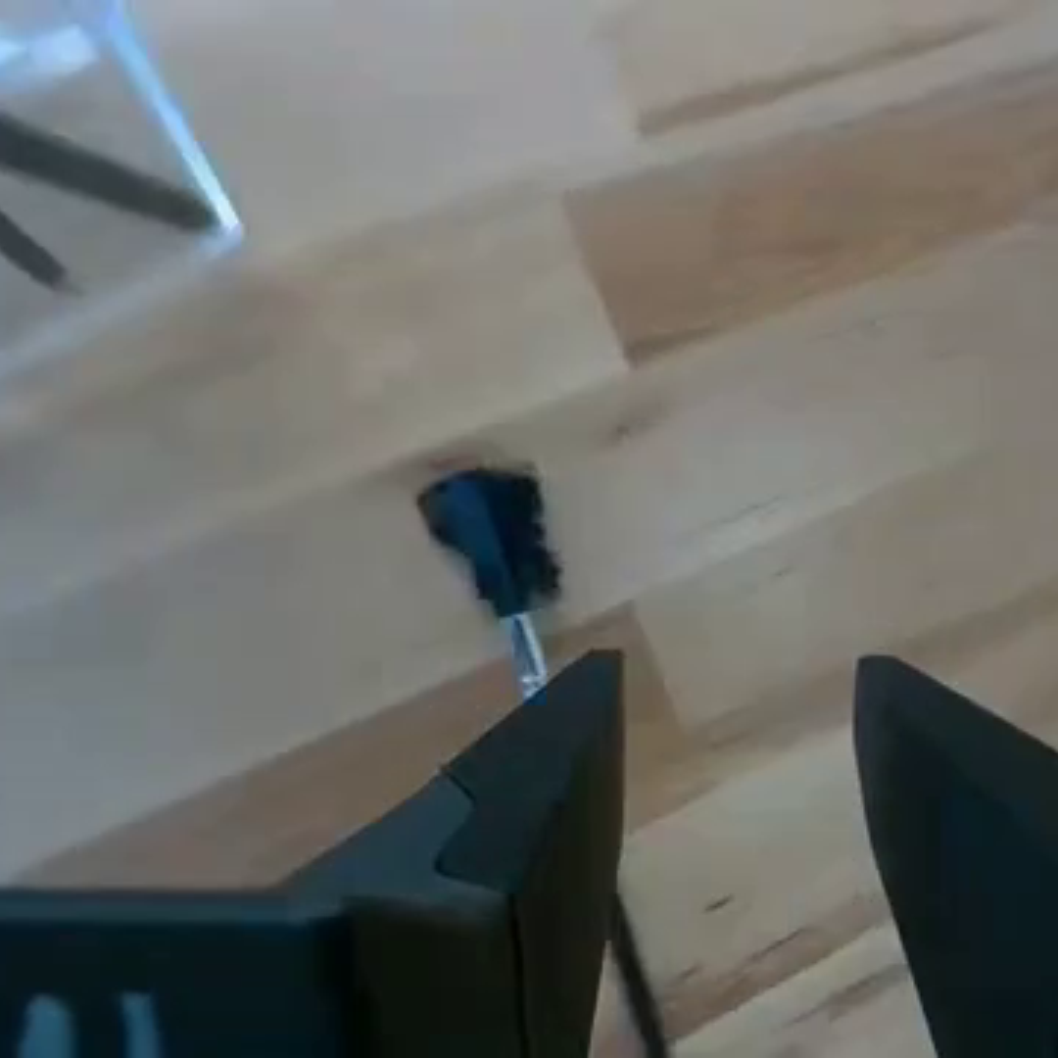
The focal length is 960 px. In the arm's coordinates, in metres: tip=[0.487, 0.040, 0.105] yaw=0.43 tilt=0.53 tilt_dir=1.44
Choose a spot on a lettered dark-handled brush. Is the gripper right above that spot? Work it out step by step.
Lettered dark-handled brush: at (483, 509)
Going straight down, the gripper lands at: (591, 672)
Gap right in the picture ~ -0.023 m
Gap up in the picture ~ 0.031 m
Picture right, in the arm's axes = (cos(yaw), sin(yaw)) = (cos(0.43), sin(0.43)) = (0.909, 0.417)
Picture up, in the arm's axes = (-sin(yaw), cos(yaw)) = (-0.417, 0.909)
Move = gap right * picture right + gap up * picture up = -0.023 * (0.909, 0.417) + 0.031 * (-0.417, 0.909) = (-0.034, 0.019) m
Target = tip + move = (0.487, 0.040) + (-0.034, 0.019) = (0.453, 0.059) m
Length of the move = sqrt((-0.034)**2 + 0.019**2) = 0.039 m
Lined up (within 0.02 m)? 0.039 >= 0.02, so no
